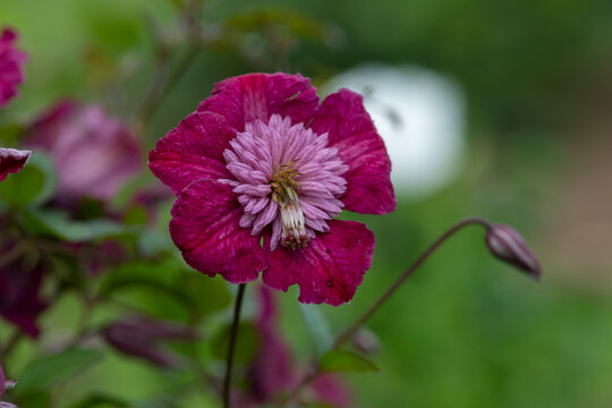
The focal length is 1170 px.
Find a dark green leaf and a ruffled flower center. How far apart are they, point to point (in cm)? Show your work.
Dark green leaf: pixel (56, 368), depth: about 32.9 cm
Ruffled flower center: pixel (286, 180), depth: about 29.8 cm
Gap in the image plane: about 8.3 cm
Depth gap = 32.9 - 29.8 = 3.1 cm
Total distance = sqrt(gap in the image plane^2 + depth gap^2) = sqrt(8.3^2 + 3.1^2) = 8.9 cm
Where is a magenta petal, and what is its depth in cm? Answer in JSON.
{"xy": [357, 152], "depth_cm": 29.8}
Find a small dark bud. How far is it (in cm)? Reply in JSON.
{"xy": [512, 249], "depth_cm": 32.3}
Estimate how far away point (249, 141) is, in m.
0.291
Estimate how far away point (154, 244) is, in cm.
34.4
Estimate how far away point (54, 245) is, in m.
0.350
